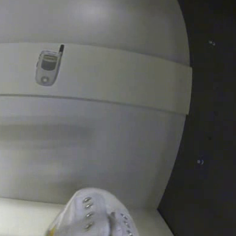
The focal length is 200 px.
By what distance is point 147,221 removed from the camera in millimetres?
227

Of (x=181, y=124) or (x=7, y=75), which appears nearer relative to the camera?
(x=7, y=75)

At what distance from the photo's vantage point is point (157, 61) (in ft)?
0.746

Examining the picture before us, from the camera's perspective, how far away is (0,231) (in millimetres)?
139

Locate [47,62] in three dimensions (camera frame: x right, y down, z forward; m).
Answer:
(-0.068, -0.070, 0.195)

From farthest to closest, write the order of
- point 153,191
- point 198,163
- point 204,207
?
point 153,191
point 198,163
point 204,207

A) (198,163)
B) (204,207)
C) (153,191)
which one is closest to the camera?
(204,207)

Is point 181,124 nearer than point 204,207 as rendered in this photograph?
No

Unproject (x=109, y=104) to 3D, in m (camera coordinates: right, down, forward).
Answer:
(-0.008, -0.017, 0.219)

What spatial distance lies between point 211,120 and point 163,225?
15.8cm

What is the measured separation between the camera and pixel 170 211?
0.233 metres

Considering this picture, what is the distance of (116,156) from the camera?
0.758ft

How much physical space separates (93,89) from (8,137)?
11.2 centimetres

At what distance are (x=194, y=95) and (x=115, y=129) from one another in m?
0.112

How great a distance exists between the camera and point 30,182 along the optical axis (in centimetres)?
20.8

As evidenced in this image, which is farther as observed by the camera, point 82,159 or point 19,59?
point 82,159

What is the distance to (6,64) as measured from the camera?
18.4cm

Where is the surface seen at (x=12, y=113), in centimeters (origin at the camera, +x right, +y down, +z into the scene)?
(-11.0, -0.9, 19.2)

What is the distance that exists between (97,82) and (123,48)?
0.188 feet

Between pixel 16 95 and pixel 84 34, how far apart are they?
0.357 ft

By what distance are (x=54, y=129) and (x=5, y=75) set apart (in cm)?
8.8

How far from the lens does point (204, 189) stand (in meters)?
0.189

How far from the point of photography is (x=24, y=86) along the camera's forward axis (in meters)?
0.192
